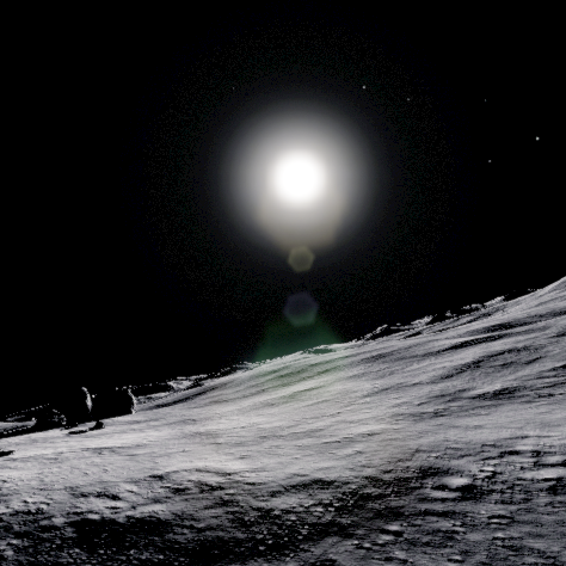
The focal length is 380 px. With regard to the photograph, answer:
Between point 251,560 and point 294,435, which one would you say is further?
point 294,435

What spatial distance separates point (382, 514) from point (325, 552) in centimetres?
308

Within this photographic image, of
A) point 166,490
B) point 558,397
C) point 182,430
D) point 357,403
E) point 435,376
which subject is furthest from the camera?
point 182,430

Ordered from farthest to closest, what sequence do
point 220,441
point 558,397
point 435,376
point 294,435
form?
point 435,376 → point 220,441 → point 294,435 → point 558,397

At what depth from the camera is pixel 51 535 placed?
18.3 m

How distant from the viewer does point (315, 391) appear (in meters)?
60.6

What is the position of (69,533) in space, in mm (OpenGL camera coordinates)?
(-9908, -11789, -18433)

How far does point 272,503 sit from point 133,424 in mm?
56020

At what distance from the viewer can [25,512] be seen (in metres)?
20.8

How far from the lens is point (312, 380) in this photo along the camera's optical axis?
254 feet

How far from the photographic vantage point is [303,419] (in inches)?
1482

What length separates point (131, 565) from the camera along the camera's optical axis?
1530 centimetres

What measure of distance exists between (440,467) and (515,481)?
3.80 metres

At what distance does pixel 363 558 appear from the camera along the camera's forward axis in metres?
13.0

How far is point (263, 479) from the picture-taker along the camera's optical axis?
22072 millimetres

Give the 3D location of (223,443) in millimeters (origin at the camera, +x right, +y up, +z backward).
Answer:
(-4881, -13706, -32594)

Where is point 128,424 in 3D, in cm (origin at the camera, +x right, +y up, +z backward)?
(-2646, -2472, -6746)

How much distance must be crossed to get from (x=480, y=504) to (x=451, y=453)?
5696 millimetres

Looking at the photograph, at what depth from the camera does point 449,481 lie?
659 inches

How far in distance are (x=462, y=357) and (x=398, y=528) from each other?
42.5 meters

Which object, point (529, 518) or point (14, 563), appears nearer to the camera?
point (529, 518)

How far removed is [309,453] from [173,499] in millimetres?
8854

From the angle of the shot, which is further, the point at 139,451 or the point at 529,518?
the point at 139,451
